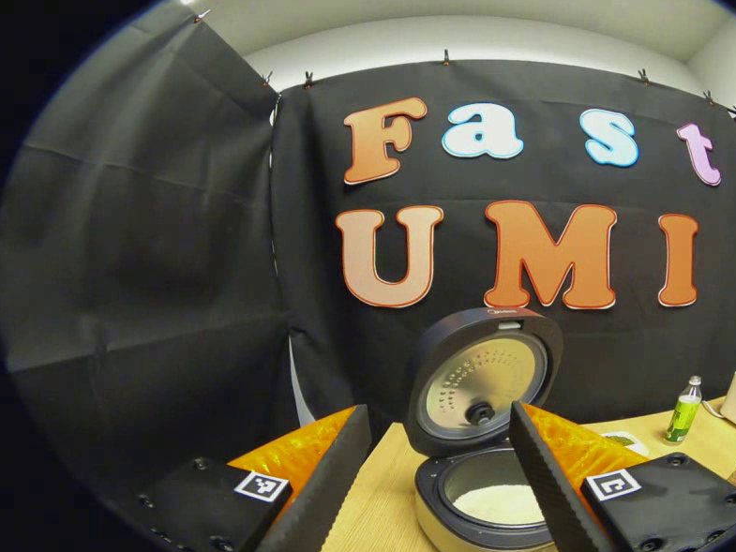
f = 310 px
Prompt: Depth to point 347,310, please. Report lengths in millimetres.
Response: 927

Prompt: I'd like to know the distance between point 609,347 and point 686,280. Report lengths in millimetres.
Response: 341

Prompt: depth of point 331,358
Report lengths in millimetres.
Response: 979

Prompt: Which one is less deep in the scene, point 686,280 or point 247,184?
Response: point 686,280

Prompt: Need depth of point 460,185 from the camera. Report lengths in millimetres.
Response: 737

Prompt: Which lies at a shorter distance from the camera: point 609,347 or point 471,379?
Response: point 471,379

Prompt: How far apart are point 460,185 and point 347,310 in real space, point to point (millimetres)?
Response: 537

